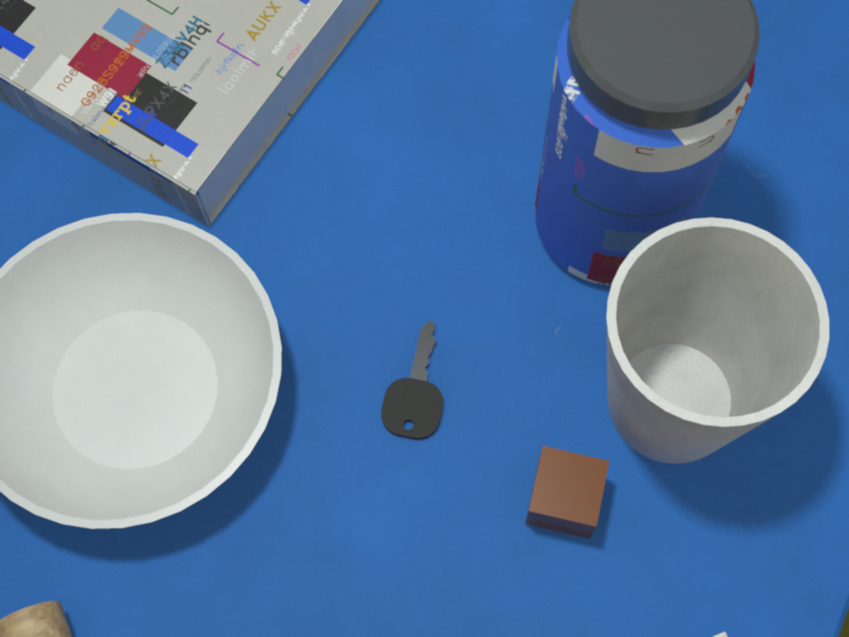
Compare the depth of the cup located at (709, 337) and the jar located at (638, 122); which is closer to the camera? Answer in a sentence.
In this photo, of the cup located at (709, 337) and the jar located at (638, 122), the one closer to the camera is the jar.
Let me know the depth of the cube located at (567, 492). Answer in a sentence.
The camera sees the cube located at (567, 492) at a depth of 480 mm.
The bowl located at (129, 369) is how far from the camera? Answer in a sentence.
From where the picture was taken, the bowl located at (129, 369) is about 520 mm away.
